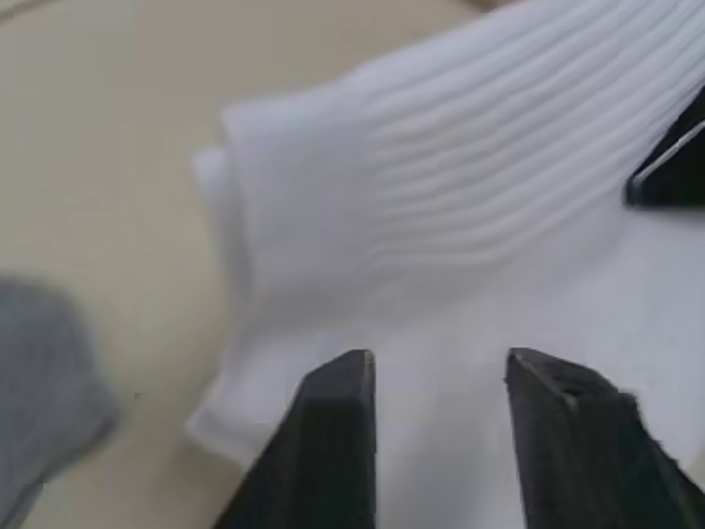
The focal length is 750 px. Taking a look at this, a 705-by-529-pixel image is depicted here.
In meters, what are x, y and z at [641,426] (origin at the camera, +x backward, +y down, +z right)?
(-0.074, 0.016, 0.029)

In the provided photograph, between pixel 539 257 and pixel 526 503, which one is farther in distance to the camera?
pixel 539 257

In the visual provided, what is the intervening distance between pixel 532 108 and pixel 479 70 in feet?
0.041

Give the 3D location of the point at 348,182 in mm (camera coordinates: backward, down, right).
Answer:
(-98, -11, 0)

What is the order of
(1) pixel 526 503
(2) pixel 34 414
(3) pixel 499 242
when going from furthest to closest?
(2) pixel 34 414, (3) pixel 499 242, (1) pixel 526 503

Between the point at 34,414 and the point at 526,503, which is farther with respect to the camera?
the point at 34,414

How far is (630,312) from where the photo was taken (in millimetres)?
136

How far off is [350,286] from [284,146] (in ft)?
0.081

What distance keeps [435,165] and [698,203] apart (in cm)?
6.5

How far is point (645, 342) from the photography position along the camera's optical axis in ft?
0.448

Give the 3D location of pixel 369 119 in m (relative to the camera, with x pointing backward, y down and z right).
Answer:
(-0.096, -0.018, 0.002)

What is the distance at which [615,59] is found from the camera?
0.118 metres

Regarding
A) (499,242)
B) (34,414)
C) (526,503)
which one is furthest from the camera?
(34,414)

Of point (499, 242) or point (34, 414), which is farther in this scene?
point (34, 414)

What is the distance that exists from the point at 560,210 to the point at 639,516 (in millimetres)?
69

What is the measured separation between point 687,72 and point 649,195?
26 millimetres

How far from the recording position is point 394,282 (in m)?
0.111

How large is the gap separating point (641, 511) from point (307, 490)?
0.030 m

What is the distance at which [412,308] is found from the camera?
0.115m

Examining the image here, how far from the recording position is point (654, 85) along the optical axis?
12.8cm

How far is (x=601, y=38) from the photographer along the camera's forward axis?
0.116 meters

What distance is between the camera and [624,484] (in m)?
0.066

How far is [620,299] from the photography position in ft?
0.442
